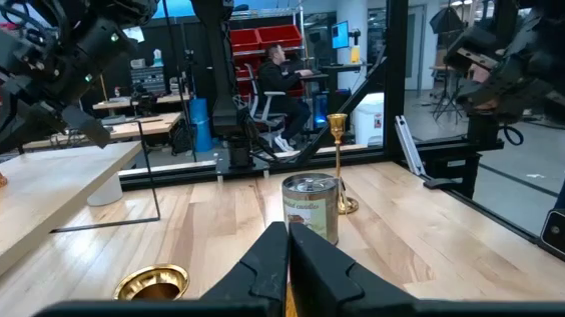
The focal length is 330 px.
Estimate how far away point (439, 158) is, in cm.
79.1
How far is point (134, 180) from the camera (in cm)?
76.2
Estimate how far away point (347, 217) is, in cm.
52.9
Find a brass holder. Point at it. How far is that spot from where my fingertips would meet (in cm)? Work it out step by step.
Where the fingertips would meet: pixel (288, 239), depth ≈ 11.0 cm
Brass holder: pixel (158, 283), depth ≈ 35.5 cm
Forward = object depth - fingertip depth = 35.5 - 11.0 = 24.5 cm
Right of the fingertips ≈ -11.9 cm
Down from the fingertips ≈ 9.1 cm
Total distance = √(forward² + right² + down²) = √(24.5² + (-11.9)² + 9.1²) = 28.7 cm
